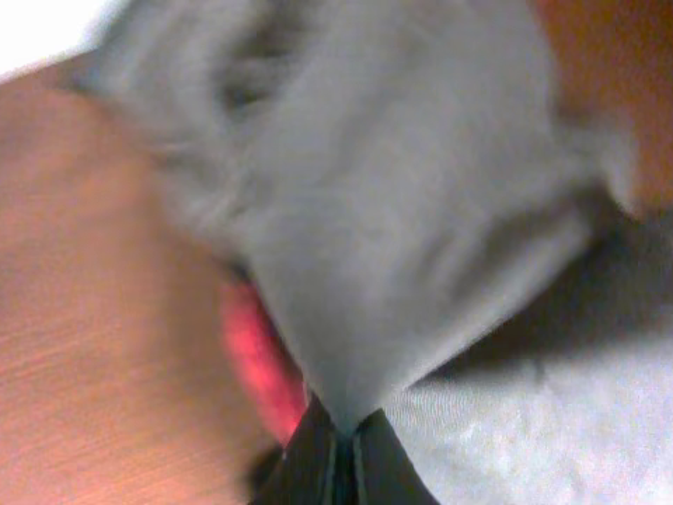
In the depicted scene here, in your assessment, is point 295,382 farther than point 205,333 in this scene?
No

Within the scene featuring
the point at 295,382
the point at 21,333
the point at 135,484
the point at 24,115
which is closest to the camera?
the point at 295,382

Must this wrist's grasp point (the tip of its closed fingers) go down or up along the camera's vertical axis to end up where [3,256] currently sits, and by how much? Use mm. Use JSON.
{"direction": "up", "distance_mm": 32}

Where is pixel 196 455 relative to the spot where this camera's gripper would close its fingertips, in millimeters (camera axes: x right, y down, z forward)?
(-102, 113, 236)

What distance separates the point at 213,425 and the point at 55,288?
16.6 centimetres

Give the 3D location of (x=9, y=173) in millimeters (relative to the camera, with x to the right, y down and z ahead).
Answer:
(-271, -66, 377)

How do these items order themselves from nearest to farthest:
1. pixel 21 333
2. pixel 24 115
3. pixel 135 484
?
pixel 135 484 < pixel 21 333 < pixel 24 115

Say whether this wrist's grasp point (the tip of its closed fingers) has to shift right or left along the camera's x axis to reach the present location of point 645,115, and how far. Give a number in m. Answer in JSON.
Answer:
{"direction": "right", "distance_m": 0.243}

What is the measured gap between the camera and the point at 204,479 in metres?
0.328

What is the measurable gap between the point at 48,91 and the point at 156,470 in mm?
322

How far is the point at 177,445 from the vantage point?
33.3cm

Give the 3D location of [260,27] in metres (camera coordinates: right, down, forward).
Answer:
(-0.058, -0.172, 0.346)

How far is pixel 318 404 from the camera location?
0.085 meters

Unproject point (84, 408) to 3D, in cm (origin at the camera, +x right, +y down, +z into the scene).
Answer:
(-18.9, 11.7, 34.2)

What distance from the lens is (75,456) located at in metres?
0.336

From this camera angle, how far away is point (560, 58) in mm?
360

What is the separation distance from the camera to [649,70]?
0.359 m

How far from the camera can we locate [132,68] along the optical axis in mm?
354

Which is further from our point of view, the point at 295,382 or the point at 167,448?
the point at 167,448

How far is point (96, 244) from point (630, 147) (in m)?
0.427

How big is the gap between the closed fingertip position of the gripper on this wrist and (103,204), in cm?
34.1

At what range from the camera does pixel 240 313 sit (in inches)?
13.30

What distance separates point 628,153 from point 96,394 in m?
0.447

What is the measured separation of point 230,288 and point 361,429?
289mm

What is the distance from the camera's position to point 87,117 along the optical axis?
382mm

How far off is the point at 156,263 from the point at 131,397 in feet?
0.337
